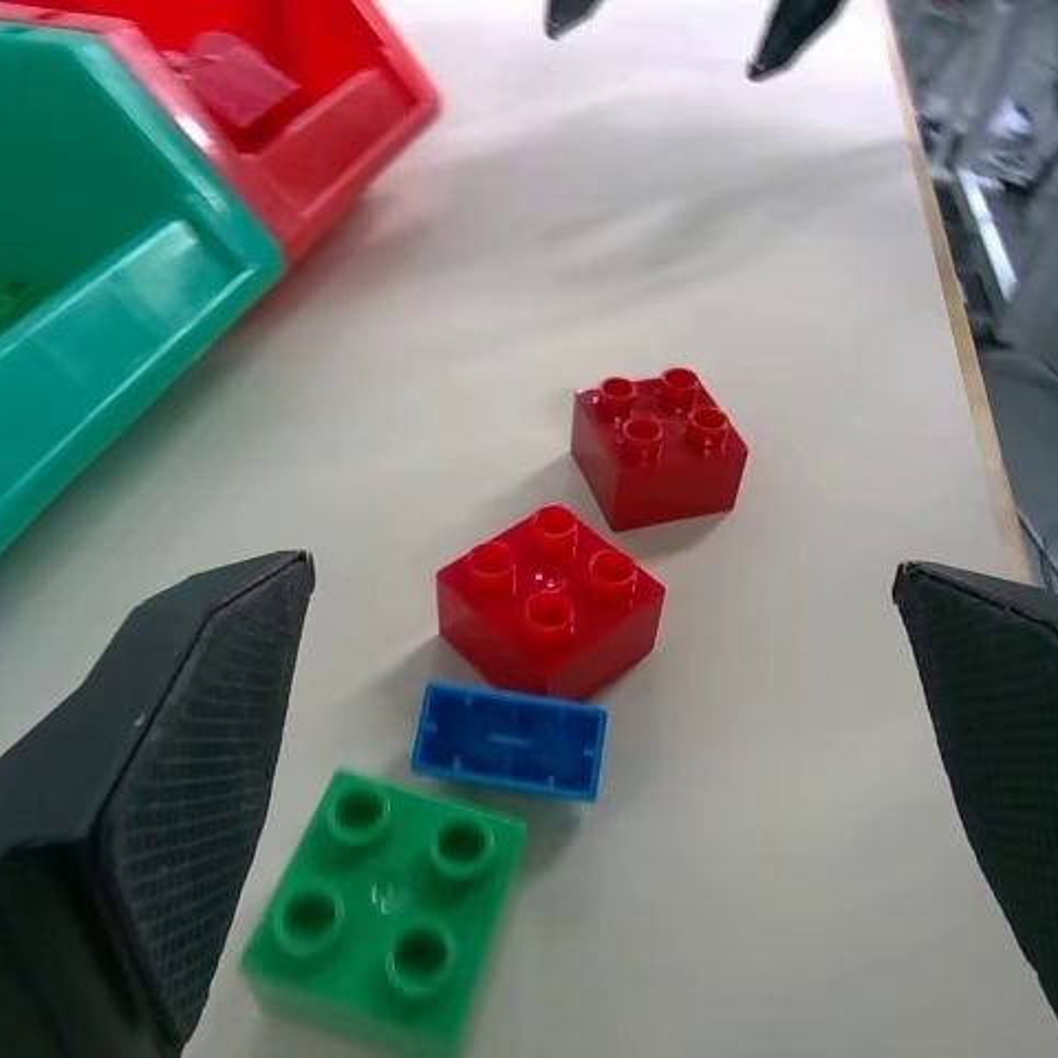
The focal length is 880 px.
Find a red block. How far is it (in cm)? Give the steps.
Location: (547, 607)
Edges: (483, 545), (620, 676)
Apparent size = sqrt((620 - 483)**2 + (676 - 545)**2) = 190 px
True size ~ 3.7 cm
Depth = focal length * true size / apparent size = 880 * 3.7 / 190 = 17.1 cm
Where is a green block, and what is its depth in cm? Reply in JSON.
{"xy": [135, 254], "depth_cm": 20.0}
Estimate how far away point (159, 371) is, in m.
0.198
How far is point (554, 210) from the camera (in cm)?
31.0
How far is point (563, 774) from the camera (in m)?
0.148
